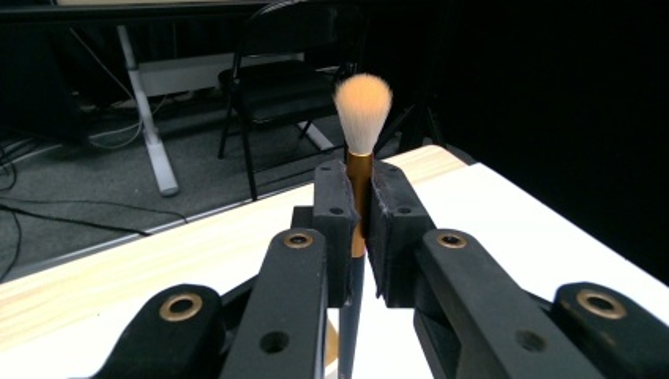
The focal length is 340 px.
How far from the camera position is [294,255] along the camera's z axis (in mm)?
70

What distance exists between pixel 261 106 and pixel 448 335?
45.44 inches

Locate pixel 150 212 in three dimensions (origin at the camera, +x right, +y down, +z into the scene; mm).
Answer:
(-714, 88, 1328)

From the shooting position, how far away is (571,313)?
56 millimetres

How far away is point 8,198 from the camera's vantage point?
1.317 metres

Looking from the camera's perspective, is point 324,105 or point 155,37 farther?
point 155,37

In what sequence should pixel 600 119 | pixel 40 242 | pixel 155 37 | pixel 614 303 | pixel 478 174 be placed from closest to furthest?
pixel 614 303, pixel 478 174, pixel 600 119, pixel 40 242, pixel 155 37

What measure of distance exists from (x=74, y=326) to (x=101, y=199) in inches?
48.21

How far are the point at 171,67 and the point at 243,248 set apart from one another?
132.0 centimetres

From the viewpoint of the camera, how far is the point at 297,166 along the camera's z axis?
1.591 metres

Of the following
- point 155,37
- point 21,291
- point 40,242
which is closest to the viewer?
point 21,291

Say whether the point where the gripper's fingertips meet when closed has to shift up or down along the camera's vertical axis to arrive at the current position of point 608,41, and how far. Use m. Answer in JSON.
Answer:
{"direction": "up", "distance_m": 0.363}

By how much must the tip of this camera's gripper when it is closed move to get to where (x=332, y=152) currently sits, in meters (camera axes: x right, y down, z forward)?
(-0.020, -0.183, 1.553)

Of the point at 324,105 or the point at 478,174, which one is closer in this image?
the point at 478,174

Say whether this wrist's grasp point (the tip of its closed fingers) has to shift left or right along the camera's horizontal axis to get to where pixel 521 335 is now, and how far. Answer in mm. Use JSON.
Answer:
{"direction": "right", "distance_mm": 18}

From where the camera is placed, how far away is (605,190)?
91.5 centimetres

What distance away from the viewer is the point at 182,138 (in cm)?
171.5

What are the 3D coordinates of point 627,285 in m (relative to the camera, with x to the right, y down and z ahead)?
(0.368, 0.120, 0.427)

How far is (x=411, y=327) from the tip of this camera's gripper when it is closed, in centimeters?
29.5

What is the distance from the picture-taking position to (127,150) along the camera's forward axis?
159.8 cm

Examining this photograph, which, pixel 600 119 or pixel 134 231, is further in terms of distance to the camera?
pixel 134 231

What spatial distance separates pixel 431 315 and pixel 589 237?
533 millimetres

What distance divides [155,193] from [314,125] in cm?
85.3

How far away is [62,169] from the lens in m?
1.463

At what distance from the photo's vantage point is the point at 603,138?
89.0cm

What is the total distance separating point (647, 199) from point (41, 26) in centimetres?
146.4

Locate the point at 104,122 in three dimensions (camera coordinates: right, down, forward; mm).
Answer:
(-1186, -348, 1759)
